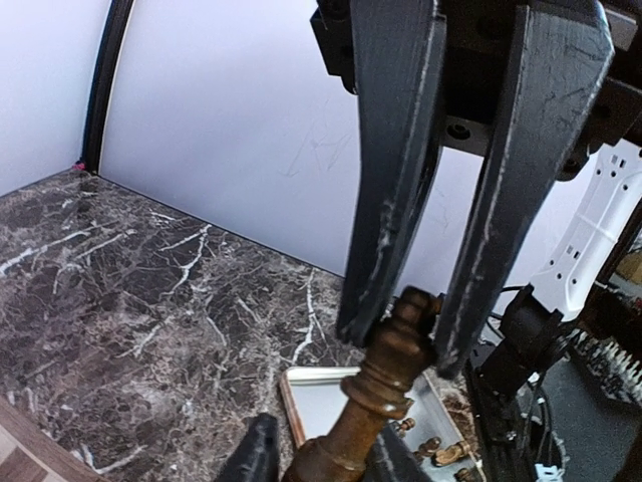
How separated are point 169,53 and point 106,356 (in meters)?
0.49

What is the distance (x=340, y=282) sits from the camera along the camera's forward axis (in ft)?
1.66

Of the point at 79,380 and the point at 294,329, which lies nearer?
the point at 79,380

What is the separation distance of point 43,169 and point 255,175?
0.39 m

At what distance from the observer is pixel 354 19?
0.199 feet

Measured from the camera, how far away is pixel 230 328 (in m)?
0.35

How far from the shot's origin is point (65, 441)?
17.5 centimetres

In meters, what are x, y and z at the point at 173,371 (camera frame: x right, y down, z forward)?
(-0.124, 0.114, 0.274)

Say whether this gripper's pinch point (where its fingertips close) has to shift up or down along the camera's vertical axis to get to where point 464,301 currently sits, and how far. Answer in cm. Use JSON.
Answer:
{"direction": "up", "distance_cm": 4.4}

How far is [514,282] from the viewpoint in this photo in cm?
56.6

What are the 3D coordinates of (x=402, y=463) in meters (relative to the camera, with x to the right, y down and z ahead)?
(0.019, 0.047, 0.061)

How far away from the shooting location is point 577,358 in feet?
1.69

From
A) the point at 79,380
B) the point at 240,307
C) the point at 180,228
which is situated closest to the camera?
the point at 79,380

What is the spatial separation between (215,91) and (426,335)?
21.74 inches

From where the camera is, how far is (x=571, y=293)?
28.4cm

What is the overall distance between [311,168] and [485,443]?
457 mm

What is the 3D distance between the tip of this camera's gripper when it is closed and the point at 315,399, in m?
0.23

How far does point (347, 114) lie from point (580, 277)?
387 mm

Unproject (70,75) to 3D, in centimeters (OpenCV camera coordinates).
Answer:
(-41.4, -28.5, 44.0)

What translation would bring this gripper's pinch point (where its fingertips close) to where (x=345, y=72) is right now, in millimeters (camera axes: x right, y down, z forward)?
(9, -111, 14)

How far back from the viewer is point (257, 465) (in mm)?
62

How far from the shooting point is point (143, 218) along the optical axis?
0.46m

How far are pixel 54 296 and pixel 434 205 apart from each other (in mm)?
538

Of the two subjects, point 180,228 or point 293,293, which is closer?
point 293,293

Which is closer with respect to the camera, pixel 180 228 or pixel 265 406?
pixel 265 406

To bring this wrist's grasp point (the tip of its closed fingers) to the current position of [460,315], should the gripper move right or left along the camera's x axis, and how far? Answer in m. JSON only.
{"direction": "right", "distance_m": 0.024}

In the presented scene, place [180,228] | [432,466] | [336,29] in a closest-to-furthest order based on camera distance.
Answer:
[336,29] → [432,466] → [180,228]
